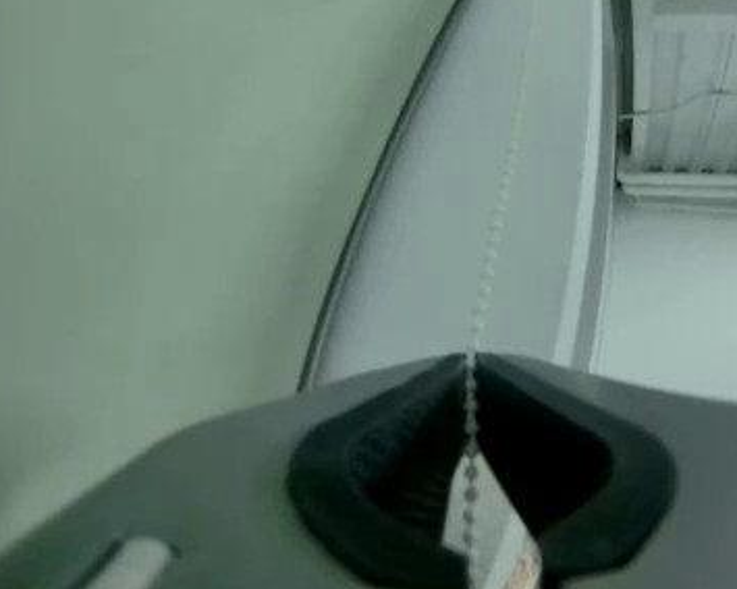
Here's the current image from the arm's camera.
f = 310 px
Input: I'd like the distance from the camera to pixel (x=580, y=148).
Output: approximately 17.4 cm
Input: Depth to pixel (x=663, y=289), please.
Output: approximately 159.1 cm
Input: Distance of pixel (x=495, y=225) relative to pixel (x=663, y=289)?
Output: approximately 235.8 cm
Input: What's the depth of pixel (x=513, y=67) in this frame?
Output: approximately 21.8 cm
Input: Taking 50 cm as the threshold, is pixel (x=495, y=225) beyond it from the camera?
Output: no
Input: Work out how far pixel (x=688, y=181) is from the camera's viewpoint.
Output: approximately 126.1 cm
